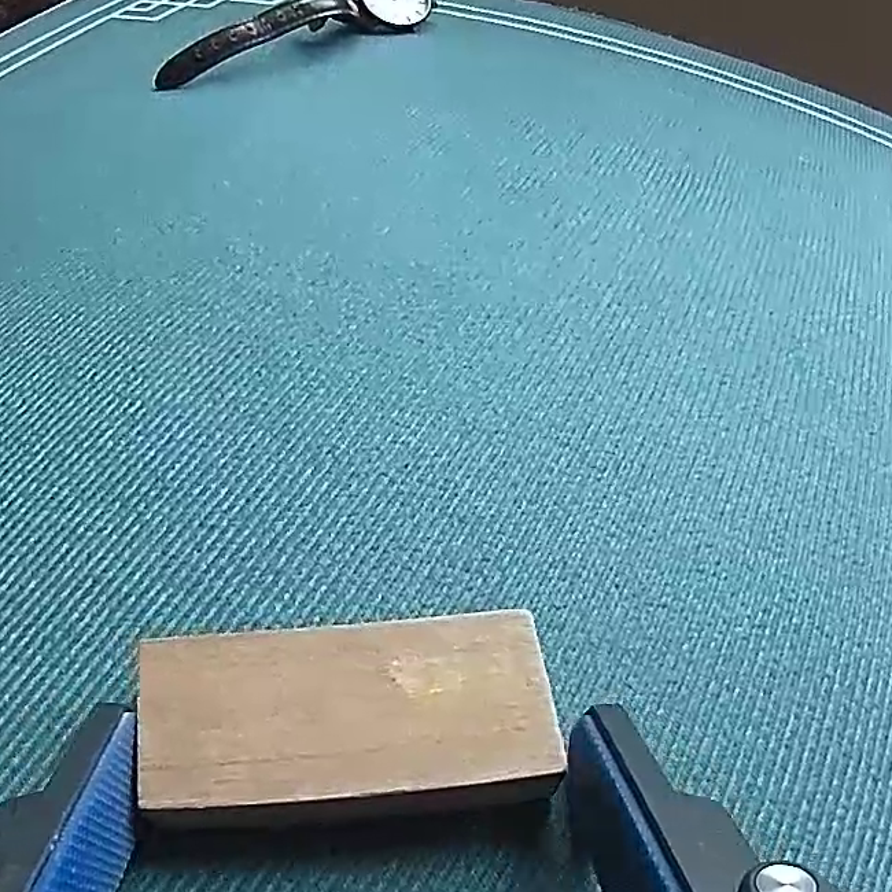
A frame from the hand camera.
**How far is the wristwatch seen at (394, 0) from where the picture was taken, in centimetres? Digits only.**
30.6

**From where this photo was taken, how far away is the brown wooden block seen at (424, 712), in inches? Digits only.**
4.5

